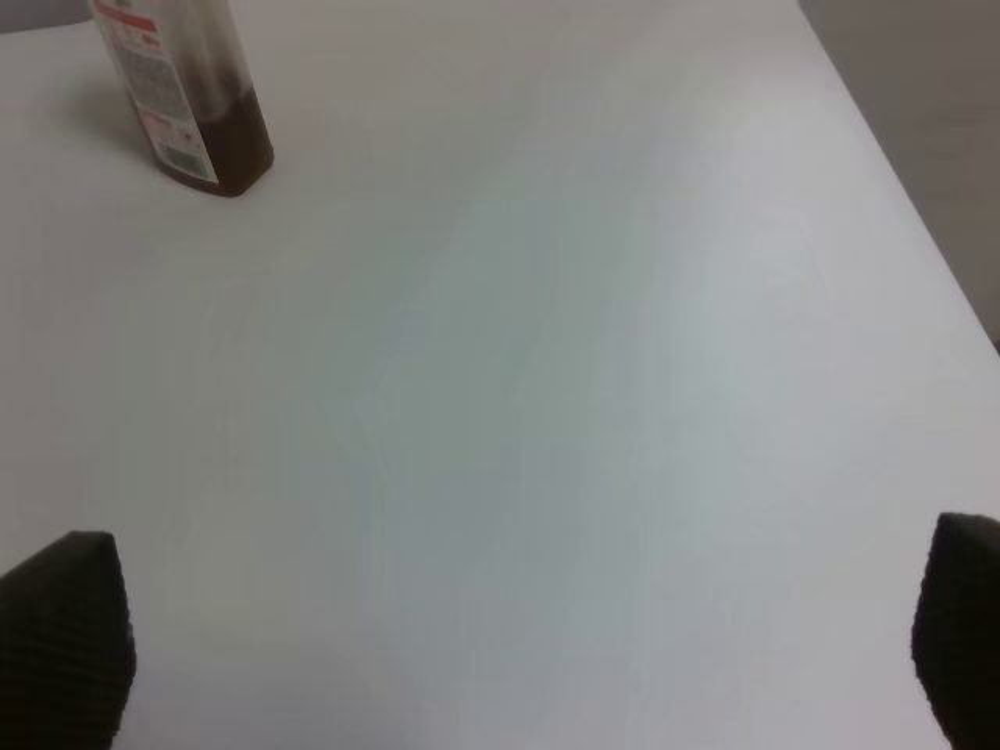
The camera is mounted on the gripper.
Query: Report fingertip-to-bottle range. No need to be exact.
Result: About 369 millimeters
